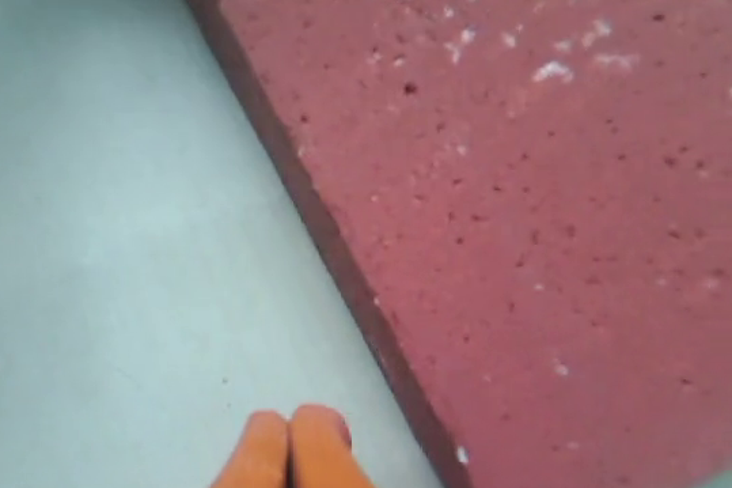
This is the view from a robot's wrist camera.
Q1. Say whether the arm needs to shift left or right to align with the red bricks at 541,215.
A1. Right

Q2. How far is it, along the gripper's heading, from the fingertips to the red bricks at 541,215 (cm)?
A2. 2.7cm

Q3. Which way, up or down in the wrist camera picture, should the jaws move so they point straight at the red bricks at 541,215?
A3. Up

